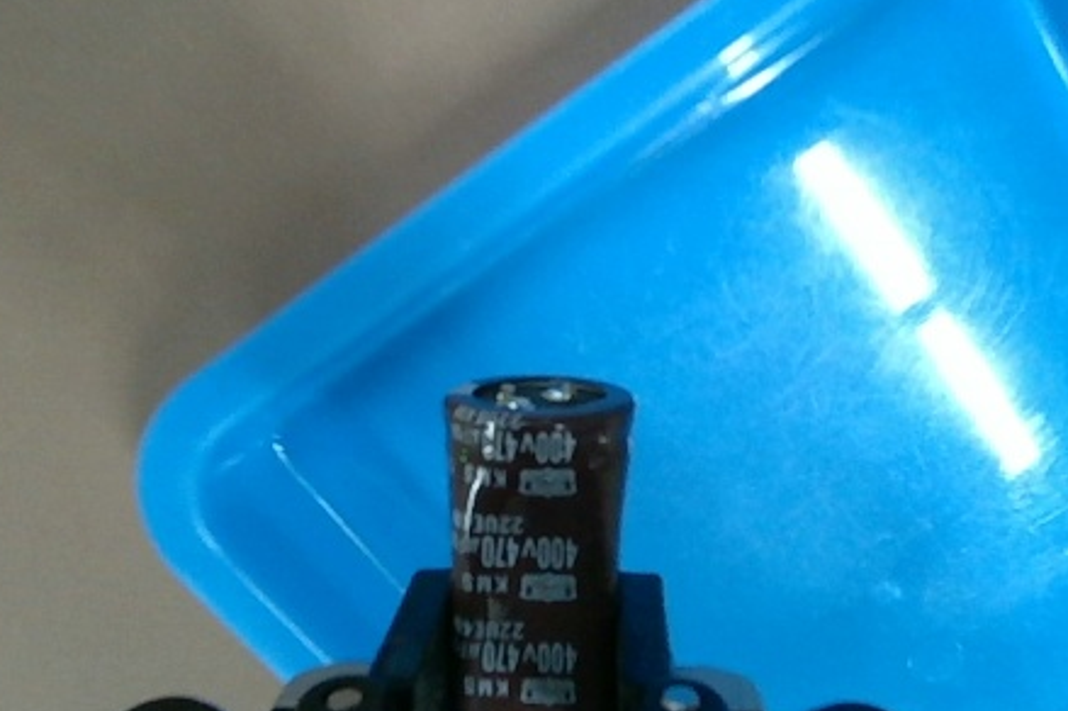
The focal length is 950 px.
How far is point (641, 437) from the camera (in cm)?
24.3
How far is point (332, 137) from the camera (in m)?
0.221
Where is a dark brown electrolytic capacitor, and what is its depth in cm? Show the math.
Location: (541, 441)
Opposite edges: (453, 592), (614, 592)
Apparent span = 614 - 453 = 161 px
Actual span ≈ 2.4 cm
Distance = focal length · actual span / apparent span = 950 · 2.4 / 161 = 14.2 cm
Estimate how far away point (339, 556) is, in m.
0.248
